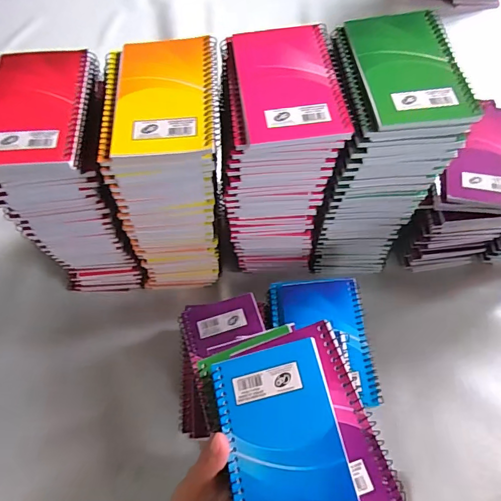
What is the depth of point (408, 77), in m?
0.34
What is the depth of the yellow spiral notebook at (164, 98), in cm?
34.2
